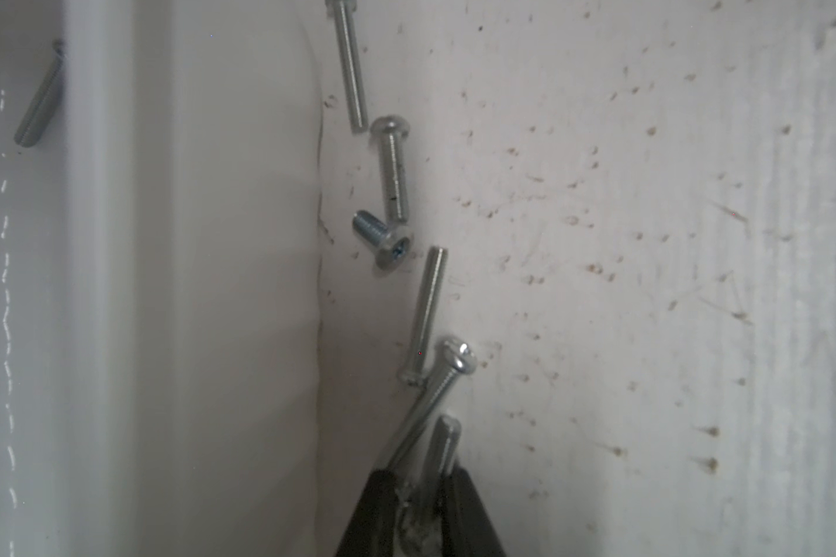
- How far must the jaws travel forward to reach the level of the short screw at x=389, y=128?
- approximately 4.1 centimeters
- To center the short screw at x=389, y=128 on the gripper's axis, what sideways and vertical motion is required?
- 0.8 centimeters left, 7.1 centimeters up
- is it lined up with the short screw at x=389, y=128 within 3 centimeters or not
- no
